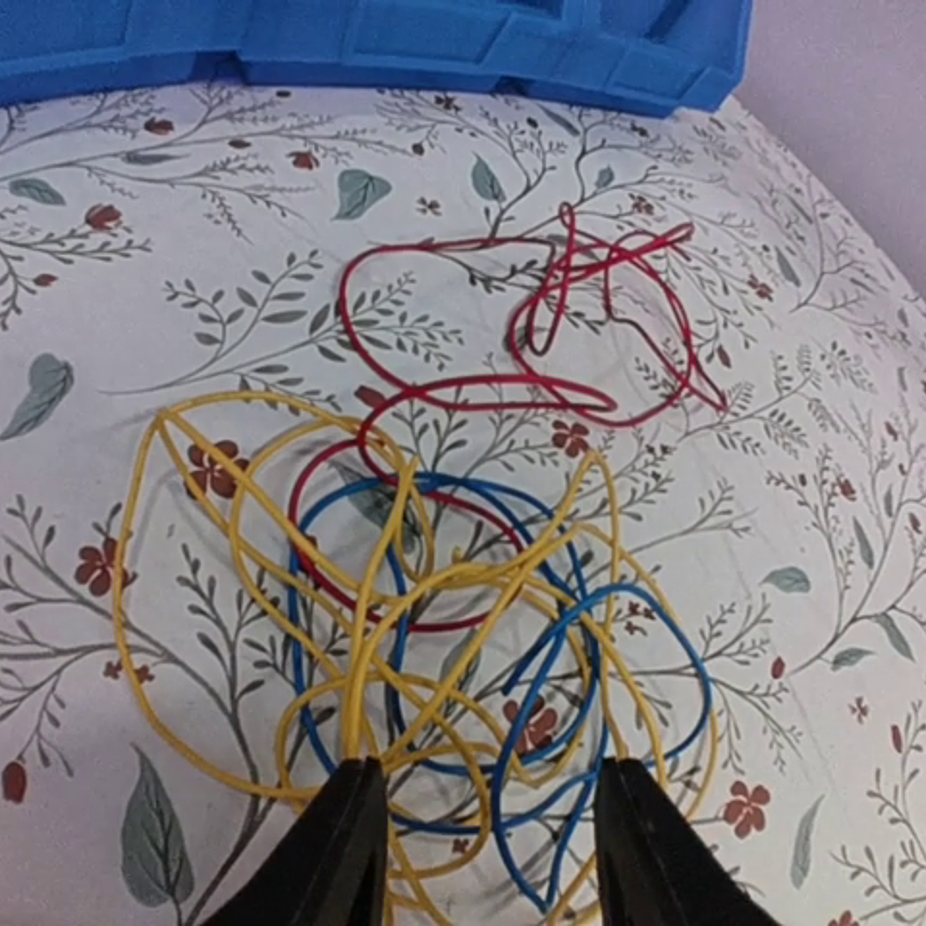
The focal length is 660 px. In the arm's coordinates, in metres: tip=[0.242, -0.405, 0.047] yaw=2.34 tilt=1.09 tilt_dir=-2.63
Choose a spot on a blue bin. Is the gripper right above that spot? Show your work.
Blue bin: pixel (4, 43)
Where the gripper would land: (404, 799)
Gap right in the picture ≈ -0.162 m
Gap up in the picture ≈ 0.173 m
Picture right, in the arm's axes = (cos(yaw), sin(yaw)) = (cos(2.34), sin(2.34)) = (-0.696, 0.718)
Picture up, in the arm's axes = (-sin(yaw), cos(yaw)) = (-0.718, -0.696)
Move = gap right × picture right + gap up × picture up = -0.162 × (-0.696, 0.718) + 0.173 × (-0.718, -0.696) = (-0.011, -0.237) m
New position = tip + move = (0.242, -0.405) + (-0.011, -0.237) = (0.231, -0.642) m
Distance to move = √((-0.011)² + (-0.237)²) = 0.237 m
Lined up (within 0.02 m)? 0.237 ≥ 0.02, so no
